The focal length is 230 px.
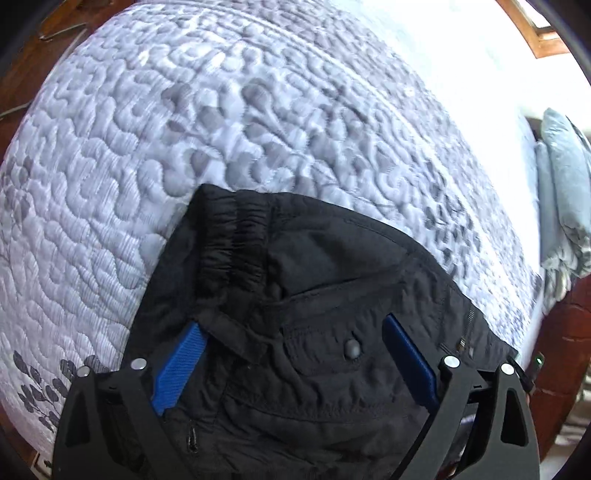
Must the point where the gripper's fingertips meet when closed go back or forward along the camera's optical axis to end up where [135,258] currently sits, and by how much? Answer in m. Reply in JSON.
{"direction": "back", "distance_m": 0.020}

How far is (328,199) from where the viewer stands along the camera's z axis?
0.17 m

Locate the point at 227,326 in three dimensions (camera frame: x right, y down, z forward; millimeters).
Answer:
(-38, 42, 122)

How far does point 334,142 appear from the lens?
17.3 cm

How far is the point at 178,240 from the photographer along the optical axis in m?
0.12

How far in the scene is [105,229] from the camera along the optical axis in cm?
10.1

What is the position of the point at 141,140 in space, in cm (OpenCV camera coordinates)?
(-9.6, -7.1, 10.6)

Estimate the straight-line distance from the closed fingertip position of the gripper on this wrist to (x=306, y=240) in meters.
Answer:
0.05

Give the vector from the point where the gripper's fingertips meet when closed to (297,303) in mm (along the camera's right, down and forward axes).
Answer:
(2, -3, 13)

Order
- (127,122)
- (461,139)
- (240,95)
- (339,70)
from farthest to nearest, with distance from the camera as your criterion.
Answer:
(461,139)
(339,70)
(240,95)
(127,122)

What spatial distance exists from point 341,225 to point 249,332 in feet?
0.31

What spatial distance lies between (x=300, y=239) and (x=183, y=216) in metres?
0.07

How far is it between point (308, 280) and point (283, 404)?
3.54 inches

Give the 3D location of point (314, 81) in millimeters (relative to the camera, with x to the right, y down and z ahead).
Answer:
(17, -154, 163)

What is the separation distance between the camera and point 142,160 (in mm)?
108

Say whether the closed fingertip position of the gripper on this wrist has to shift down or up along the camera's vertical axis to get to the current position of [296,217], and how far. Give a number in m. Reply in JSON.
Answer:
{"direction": "up", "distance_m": 0.058}

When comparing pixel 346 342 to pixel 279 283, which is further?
pixel 346 342

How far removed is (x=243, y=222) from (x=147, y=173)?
68 mm

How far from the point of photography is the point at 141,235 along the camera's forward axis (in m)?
0.11

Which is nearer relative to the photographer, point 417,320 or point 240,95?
point 240,95

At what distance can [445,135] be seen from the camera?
0.25m

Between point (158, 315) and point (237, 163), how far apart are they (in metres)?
0.11

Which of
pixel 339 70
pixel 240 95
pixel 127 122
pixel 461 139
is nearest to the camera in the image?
pixel 127 122

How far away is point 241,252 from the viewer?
0.419 feet

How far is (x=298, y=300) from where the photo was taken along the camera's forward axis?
14.3 centimetres

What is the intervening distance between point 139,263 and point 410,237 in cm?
21.9

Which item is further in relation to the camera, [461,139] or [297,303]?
[461,139]
